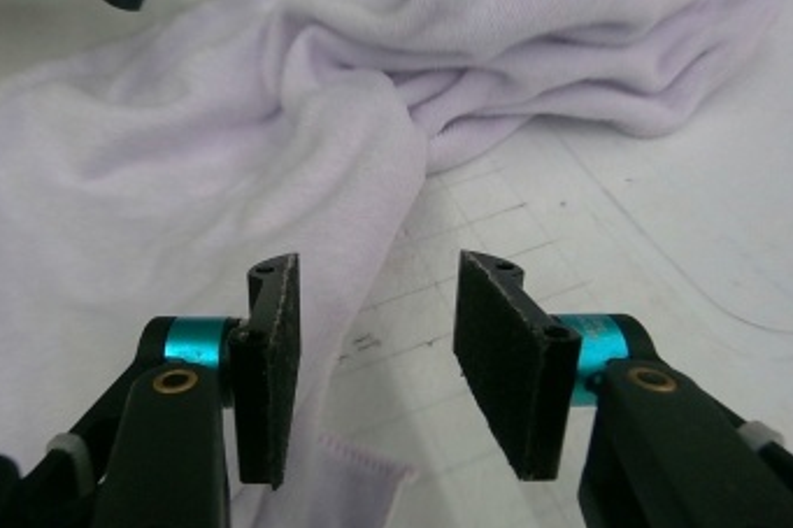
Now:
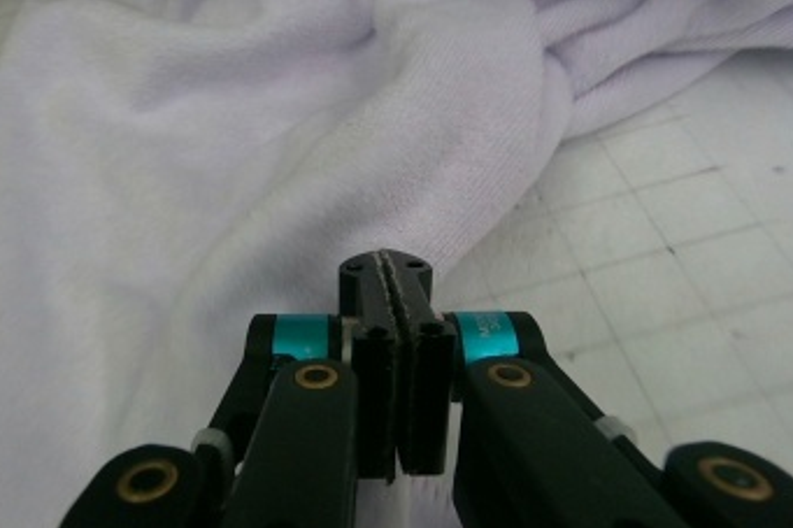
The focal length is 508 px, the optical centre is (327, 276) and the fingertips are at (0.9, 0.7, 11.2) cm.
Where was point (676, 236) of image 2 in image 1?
[499, 253]
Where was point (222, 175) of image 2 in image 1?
[164, 225]
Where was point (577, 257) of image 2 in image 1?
[433, 273]
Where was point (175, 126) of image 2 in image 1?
[121, 189]
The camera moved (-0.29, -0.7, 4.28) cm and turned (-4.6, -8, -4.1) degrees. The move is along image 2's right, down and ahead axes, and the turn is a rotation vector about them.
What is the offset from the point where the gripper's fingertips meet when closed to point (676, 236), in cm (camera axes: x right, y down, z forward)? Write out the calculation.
In image 1: (499, 253)
Lens distortion: small
Corrected for the turn = (499, 253) rotated by (4.6, 8, 4.1) degrees = (587, 225)
Disparity in x = 587 - 676 = -89 px
Pixels from centre = 587 - 327 = 260 px
Depth = (focal length × move right - pixels from centre × move ahead) / disparity = (508 × (-0.29) - 260 × 4.28) / (-89) = (-147.32 - 1112.8) / (-89) = -1260.12 / (-89) = 14.2 cm
Right of the camera = (x - centre x) × depth / focal length = (676 - 327) × 14.2 / 508 = 9.8 cm
Down from the camera = (y - centre y) × depth / focal length = (236 - 276) × 14.2 / 508 = -1.1 cm
From the fingertips = (right, down, depth) - fingertips = (9.8, -1.1, 14.2) - (0.9, 0.7, 11.2) = (8.9, -1.8, 3.0) cm
Between the fingers? no
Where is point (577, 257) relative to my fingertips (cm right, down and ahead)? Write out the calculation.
In image 1: (433, 273)
Lens distortion: small
Corrected for the turn = (433, 273) rotated by (4.6, 8, 4.1) degrees = (512, 242)
Disparity in x = 512 - 577 = -65 px
Pixels from centre = 512 - 327 = 185 px
Depth = (focal length × move right - pixels from centre × move ahead) / disparity = (508 × (-0.29) - 185 × 4.28) / (-65) = (-147.32 - 791.8) / (-65) = -939.12 / (-65) = 14.4 cm
Right of the camera = (x - centre x) × depth / focal length = (577 - 327) × 14.4 / 508 = 7.1 cm
Down from the camera = (y - centre y) × depth / focal length = (257 - 276) × 14.4 / 508 = -0.5 cm
From the fingertips = (right, down, depth) - fingertips = (7.1, -0.5, 14.4) - (0.9, 0.7, 11.2) = (6.2, -1.2, 3.2) cm
Between the fingers? no
